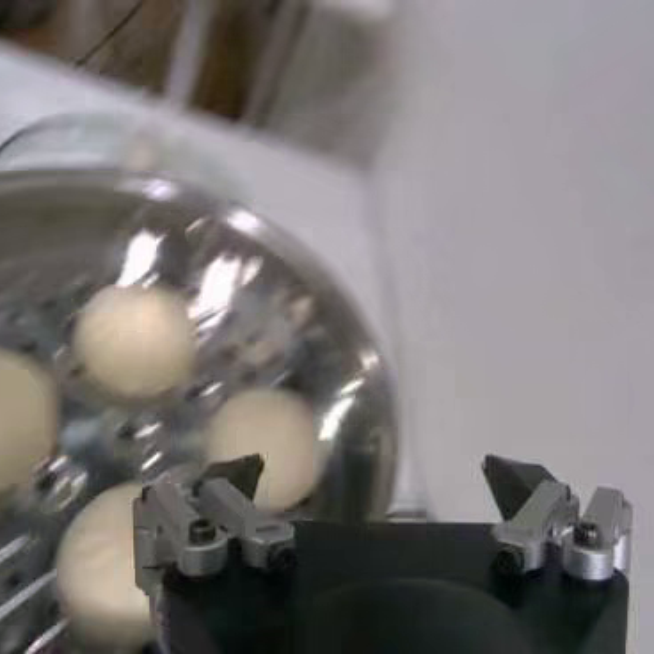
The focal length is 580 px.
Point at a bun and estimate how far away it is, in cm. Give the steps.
Pixel: (130, 336)
Opposite edges: (73, 342), (196, 342)
Span in the image = 196 - 73 = 123 px
Real span ≈ 7.2 cm
Distance from the camera = focal length × real span / span in the image = 580 × 7.2 / 123 = 34.0 cm
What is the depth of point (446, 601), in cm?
13.1
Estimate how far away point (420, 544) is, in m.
0.155
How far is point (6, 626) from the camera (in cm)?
27.2
